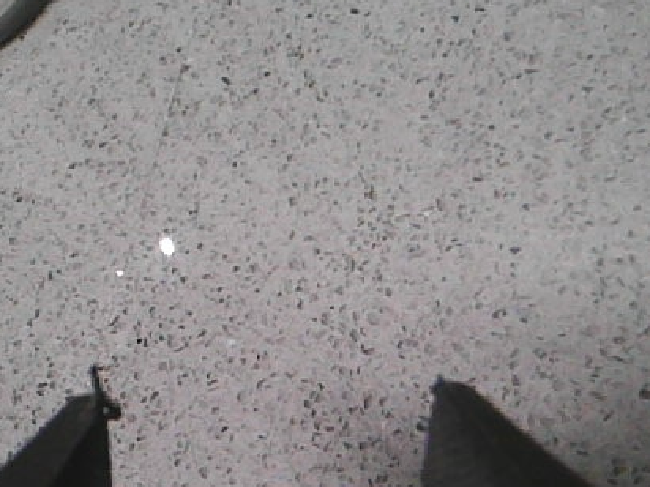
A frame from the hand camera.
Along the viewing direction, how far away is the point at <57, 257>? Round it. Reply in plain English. In this image, the depth of the point at <57, 257> is roughly 26 centimeters.
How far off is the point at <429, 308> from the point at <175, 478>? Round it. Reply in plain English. The 3D distance between the point at <175, 478> and the point at <429, 308> comes to 9 centimeters.
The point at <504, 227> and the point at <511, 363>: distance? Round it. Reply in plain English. Between the point at <504, 227> and the point at <511, 363>, the distance is 4 centimeters.
